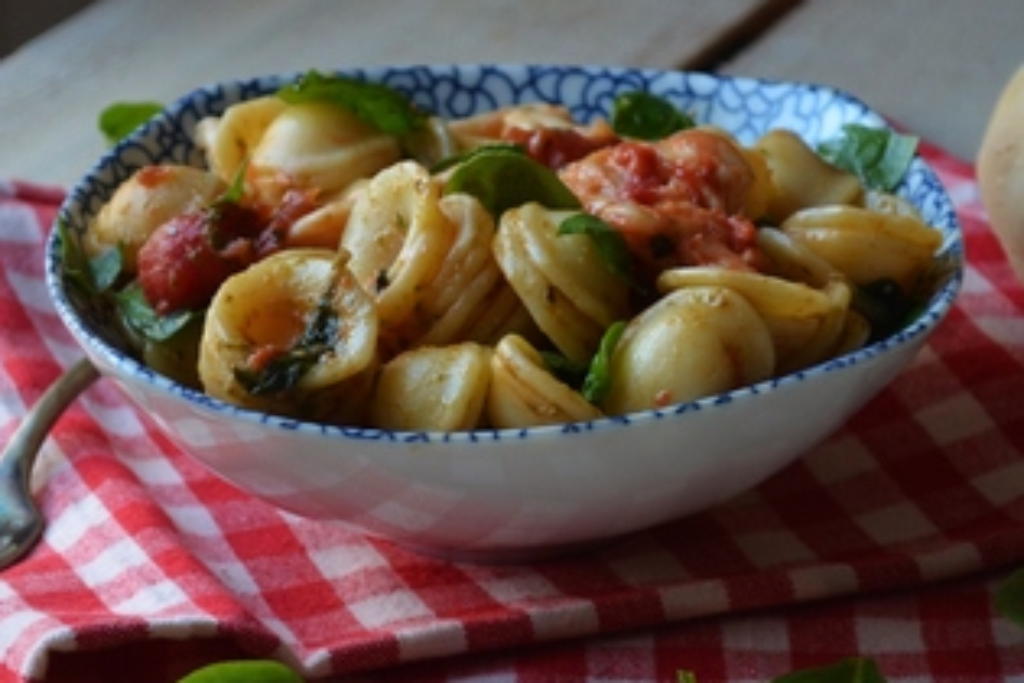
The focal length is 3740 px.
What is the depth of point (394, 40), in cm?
112.6
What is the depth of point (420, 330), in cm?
80.9
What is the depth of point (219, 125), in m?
0.89
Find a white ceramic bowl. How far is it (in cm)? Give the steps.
Position in the image: (554, 456)
Opposite edges: (112, 378), (950, 307)
Size in the image = sqrt((950 - 112)^2 + (378 - 307)^2) = 841 px
Actual size ≈ 17.8 cm
Distance = focal length * actual size / size in the image = 3740 * 17.8 / 841 = 79.2 cm
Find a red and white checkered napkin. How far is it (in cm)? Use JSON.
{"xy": [622, 606], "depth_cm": 80.5}
